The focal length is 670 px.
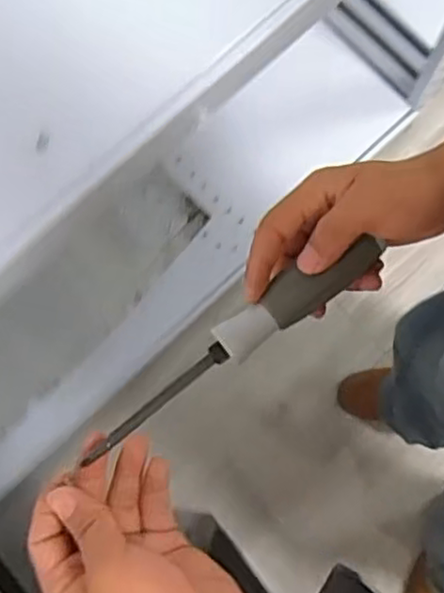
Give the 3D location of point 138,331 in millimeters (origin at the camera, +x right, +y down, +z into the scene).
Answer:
(-149, 60, 1241)

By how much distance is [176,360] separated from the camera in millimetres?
1302

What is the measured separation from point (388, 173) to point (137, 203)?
0.75 m

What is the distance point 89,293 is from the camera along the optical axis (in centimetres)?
113.5

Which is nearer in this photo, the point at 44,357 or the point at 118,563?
the point at 118,563

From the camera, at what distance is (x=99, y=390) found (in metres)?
1.26

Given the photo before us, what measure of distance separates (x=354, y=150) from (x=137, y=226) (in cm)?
46.3

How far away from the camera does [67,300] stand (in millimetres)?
1126

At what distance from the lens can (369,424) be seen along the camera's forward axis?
1.27 m

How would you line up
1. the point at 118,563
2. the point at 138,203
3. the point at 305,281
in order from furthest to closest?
the point at 138,203, the point at 305,281, the point at 118,563

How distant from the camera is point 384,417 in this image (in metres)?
1.26

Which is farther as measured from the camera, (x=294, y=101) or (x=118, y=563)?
(x=294, y=101)

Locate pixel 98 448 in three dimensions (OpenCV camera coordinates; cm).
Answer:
(-6.4, 7.9, 37.0)

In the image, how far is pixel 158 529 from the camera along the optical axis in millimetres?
395

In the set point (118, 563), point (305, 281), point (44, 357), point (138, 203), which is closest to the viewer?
point (118, 563)

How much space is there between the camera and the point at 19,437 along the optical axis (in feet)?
3.97

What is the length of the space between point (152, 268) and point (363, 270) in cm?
79.5

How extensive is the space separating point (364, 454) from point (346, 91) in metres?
0.69

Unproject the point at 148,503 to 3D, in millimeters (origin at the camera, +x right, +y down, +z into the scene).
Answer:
(-41, 115, 396)

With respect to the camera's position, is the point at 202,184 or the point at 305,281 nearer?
the point at 305,281

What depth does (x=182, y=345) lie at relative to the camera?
1.30 meters

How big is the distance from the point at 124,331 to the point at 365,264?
0.89 metres

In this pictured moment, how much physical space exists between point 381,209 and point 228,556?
991 mm
